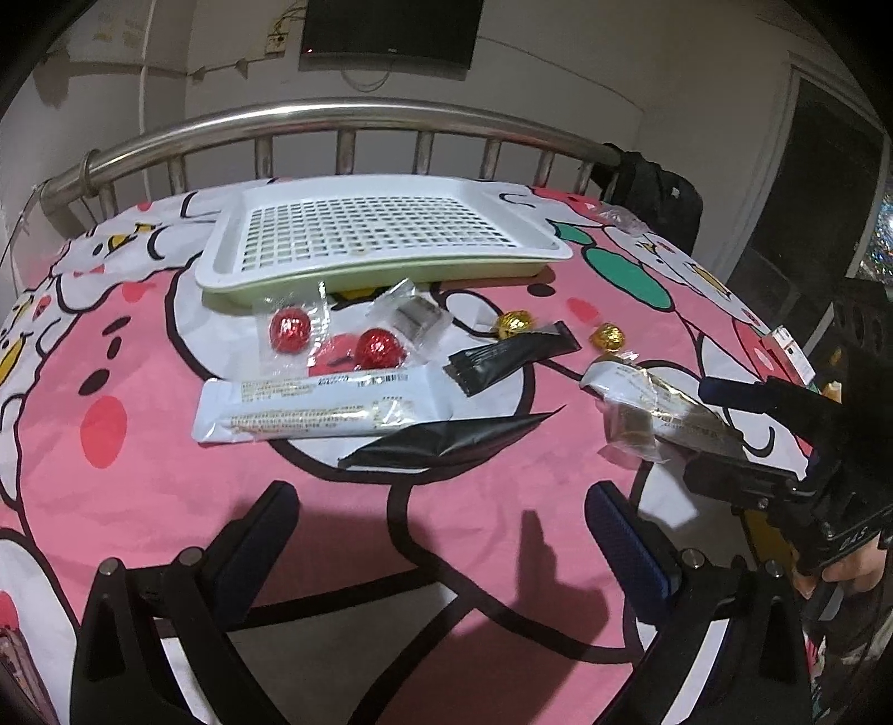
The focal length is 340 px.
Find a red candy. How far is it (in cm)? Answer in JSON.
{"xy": [379, 351], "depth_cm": 18.5}
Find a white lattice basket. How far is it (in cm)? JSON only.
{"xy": [355, 232], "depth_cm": 29.7}
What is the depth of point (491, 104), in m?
1.273
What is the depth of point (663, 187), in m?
0.713
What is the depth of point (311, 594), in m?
0.107
